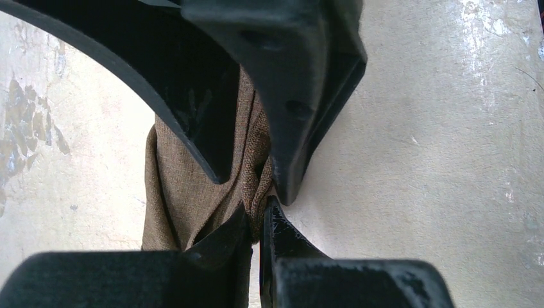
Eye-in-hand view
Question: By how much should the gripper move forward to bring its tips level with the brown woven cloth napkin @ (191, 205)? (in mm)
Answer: 23

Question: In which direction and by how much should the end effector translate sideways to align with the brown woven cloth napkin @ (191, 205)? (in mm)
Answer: left: 51

